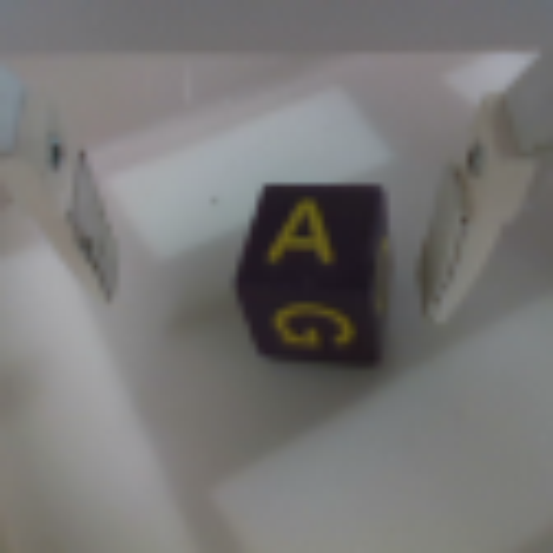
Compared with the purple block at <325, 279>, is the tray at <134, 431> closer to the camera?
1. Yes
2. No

2

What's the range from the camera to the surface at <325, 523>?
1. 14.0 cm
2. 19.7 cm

1

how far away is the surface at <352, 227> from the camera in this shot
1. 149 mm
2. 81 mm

1

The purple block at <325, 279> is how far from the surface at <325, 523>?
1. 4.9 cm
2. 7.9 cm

1

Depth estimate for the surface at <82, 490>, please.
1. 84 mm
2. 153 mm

2

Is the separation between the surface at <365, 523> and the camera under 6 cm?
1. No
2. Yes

1

